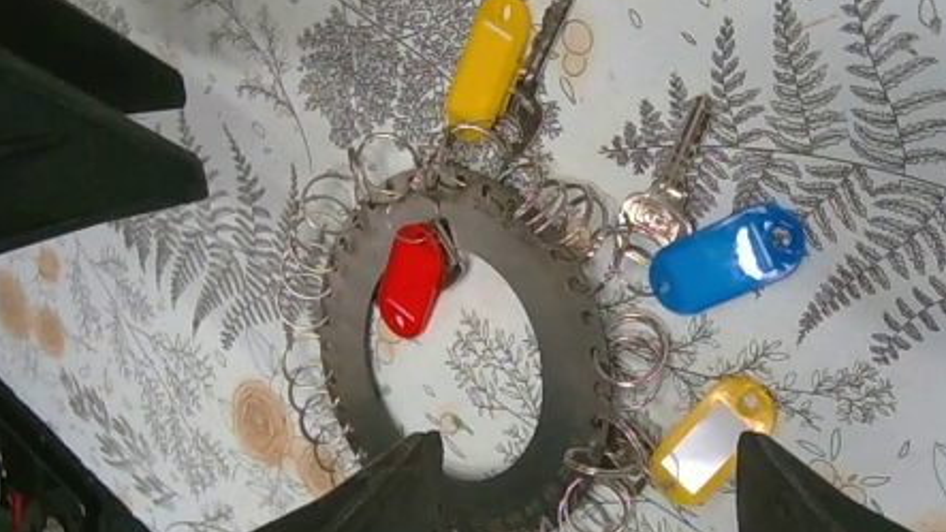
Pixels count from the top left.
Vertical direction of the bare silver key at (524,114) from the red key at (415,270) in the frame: up
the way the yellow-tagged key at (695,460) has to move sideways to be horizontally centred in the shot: left.
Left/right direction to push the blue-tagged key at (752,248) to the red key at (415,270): left.
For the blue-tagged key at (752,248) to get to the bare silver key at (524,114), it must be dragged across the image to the left.
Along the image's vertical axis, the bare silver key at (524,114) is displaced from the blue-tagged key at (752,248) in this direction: up.
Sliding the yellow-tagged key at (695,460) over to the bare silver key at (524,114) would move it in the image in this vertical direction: up.
